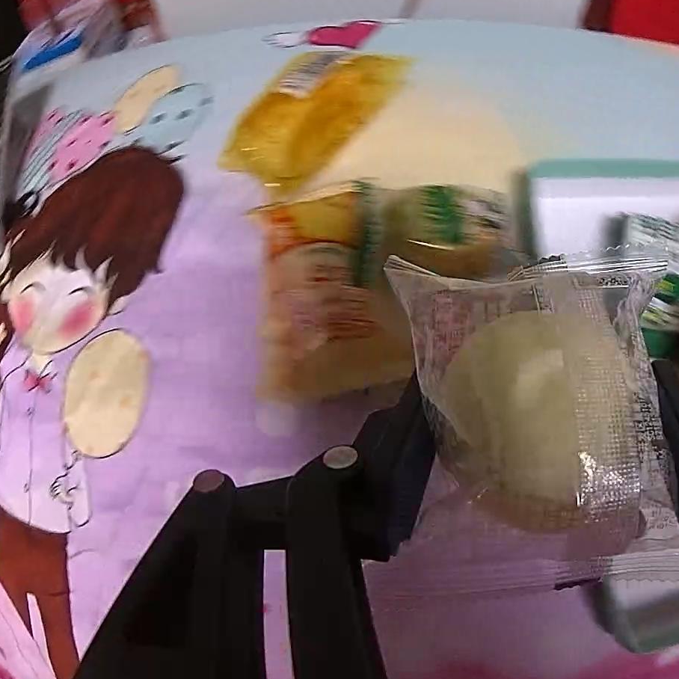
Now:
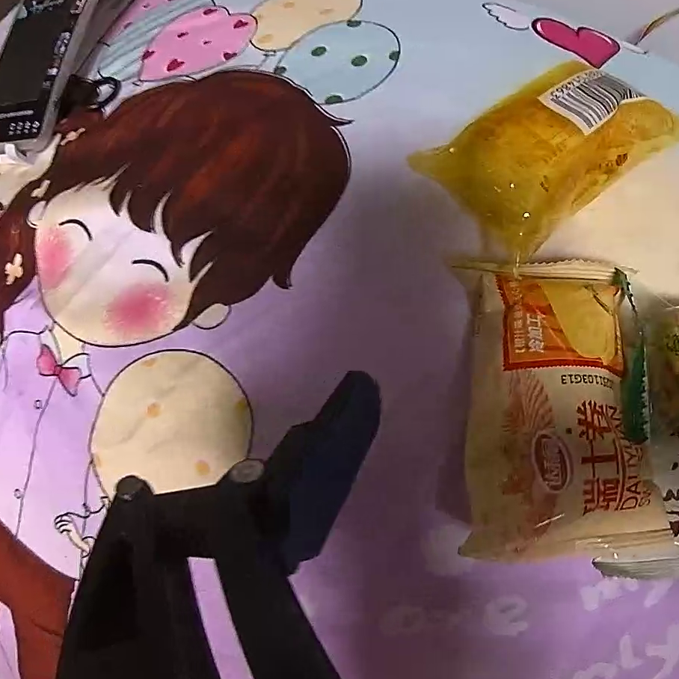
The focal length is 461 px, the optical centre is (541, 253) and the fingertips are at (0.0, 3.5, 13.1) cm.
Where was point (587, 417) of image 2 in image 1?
[318, 278]
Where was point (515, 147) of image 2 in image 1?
[261, 128]
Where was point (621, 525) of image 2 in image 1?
[367, 351]
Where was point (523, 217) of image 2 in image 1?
[278, 171]
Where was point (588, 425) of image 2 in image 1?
[319, 282]
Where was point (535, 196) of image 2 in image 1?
[282, 155]
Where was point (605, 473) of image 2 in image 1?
[333, 313]
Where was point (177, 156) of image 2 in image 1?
[84, 220]
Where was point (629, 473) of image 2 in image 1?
[352, 309]
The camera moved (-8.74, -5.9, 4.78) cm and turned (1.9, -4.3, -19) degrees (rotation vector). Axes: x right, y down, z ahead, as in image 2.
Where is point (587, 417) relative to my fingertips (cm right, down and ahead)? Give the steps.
In image 1: (318, 278)
Lens distortion: too large to triangulate
Depth by eye ≈ 12.4 cm
Right of the camera ≈ 1.3 cm
Down from the camera ≈ 4.6 cm
From the fingertips = (right, down, depth) - fingertips = (1.3, 4.6, 12.4) - (0.0, 3.5, 13.1) = (1.3, 1.1, -0.7) cm
If I closed now, would that point be between the fingertips? yes
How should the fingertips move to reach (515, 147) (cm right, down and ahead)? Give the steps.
In image 1: (261, 128)
Lens distortion: too large to triangulate
Depth by eye ≈ 15.2 cm
Right of the camera = (x - centre x) * depth / focal length = (515 - 541) * 15.2 / 461 = -0.9 cm
Down from the camera = (y - centre y) * depth / focal length = (147 - 253) * 15.2 / 461 = -3.5 cm
From the fingertips = (right, down, depth) - fingertips = (-0.9, -3.5, 15.2) - (0.0, 3.5, 13.1) = (-0.9, -7.0, 2.1) cm
If I closed now, would that point be between the fingertips? no
